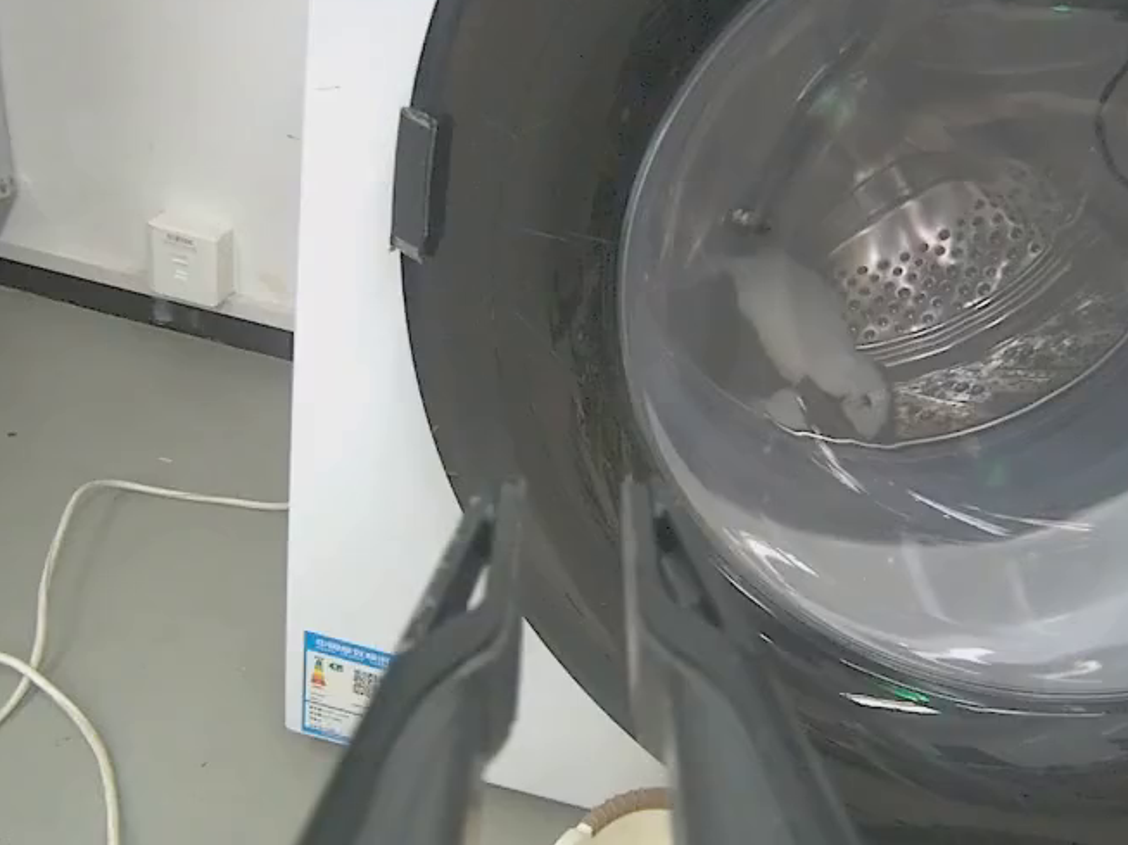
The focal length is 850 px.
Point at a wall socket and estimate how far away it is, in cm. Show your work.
Location: (187, 244)
Endpoints: (192, 216), (192, 303)
Size in the image = 303 - 216 = 87 px
True size ~ 10.9 cm
Distance = focal length * true size / size in the image = 850 * 10.9 / 87 = 106.5 cm
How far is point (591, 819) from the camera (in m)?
0.476
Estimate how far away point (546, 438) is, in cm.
41.9
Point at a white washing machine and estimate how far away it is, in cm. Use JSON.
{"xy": [1040, 209], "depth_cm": 38.8}
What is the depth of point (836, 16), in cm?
34.5
